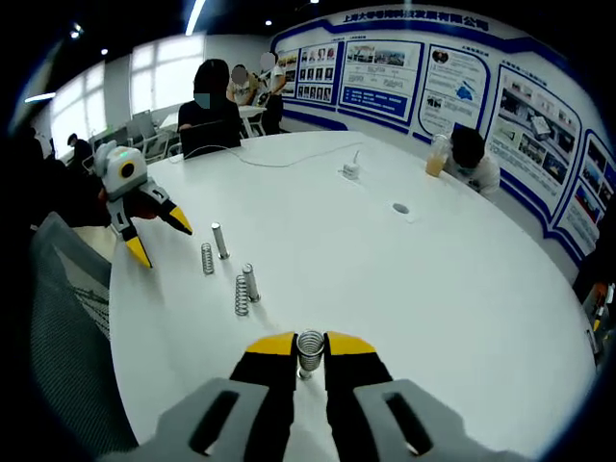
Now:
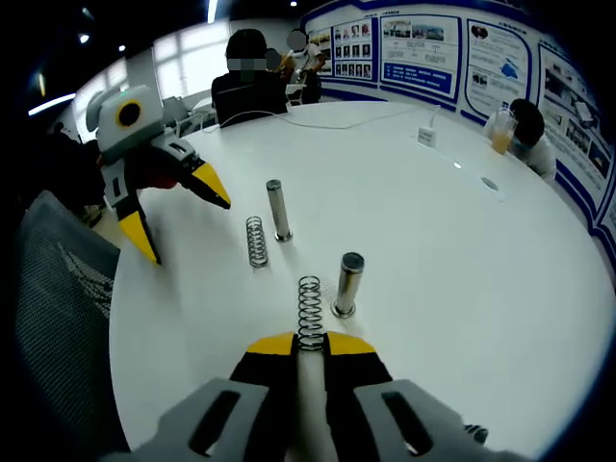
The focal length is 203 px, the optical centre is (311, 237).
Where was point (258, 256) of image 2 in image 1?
[208, 268]
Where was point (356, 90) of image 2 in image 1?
[315, 113]
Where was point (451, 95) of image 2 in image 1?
[405, 118]
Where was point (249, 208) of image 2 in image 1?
[204, 236]
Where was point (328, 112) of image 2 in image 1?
[274, 147]
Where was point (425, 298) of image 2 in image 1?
[307, 293]
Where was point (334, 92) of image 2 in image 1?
[294, 114]
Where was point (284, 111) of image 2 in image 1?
[237, 144]
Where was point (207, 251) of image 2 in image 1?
[177, 264]
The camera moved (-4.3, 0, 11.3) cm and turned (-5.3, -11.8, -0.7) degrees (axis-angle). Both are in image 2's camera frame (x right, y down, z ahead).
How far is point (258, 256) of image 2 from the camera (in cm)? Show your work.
Same point in image 1: (208, 268)
Lens distortion: too large to triangulate
Estimated depth ~ 16.7 cm
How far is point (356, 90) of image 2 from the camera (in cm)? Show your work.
Same point in image 1: (315, 113)
Lens distortion: too large to triangulate
Estimated depth ~ 258.3 cm
